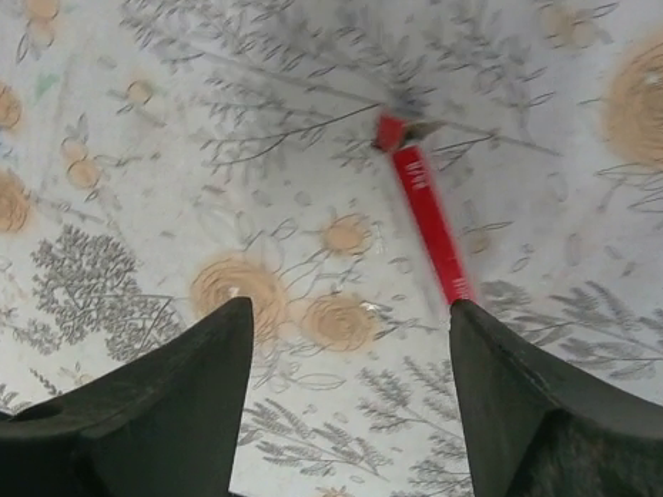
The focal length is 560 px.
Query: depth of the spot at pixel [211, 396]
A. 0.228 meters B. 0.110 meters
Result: B
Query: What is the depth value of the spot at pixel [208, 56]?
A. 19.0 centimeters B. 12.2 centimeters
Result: A
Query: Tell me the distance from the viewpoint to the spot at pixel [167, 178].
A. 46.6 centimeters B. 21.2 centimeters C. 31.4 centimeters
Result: B
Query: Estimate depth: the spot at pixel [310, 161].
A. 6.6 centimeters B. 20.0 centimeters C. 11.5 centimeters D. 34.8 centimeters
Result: B
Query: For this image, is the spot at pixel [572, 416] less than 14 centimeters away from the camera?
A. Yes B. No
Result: A
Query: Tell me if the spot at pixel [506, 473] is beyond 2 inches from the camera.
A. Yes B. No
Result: A
